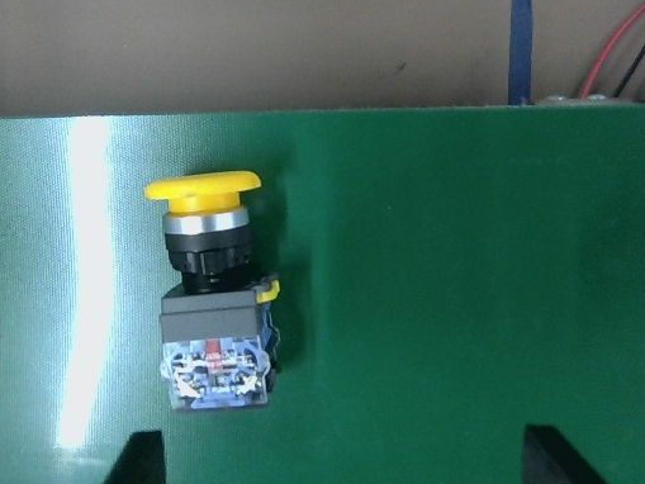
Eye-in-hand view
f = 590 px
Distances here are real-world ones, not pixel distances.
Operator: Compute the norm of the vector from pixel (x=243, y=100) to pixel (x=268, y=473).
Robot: approx 16.9 centimeters
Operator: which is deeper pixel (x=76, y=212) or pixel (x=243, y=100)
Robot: I think pixel (x=243, y=100).
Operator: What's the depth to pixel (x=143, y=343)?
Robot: It's roughly 22.3 centimeters from the lens.
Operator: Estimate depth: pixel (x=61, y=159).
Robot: Close to 21.9 centimeters.
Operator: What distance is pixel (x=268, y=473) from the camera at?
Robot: Depth: 22.3 centimeters.
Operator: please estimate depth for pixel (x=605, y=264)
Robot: Around 21.4 centimeters.
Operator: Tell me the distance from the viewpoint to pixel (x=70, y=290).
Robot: About 22.3 centimeters.
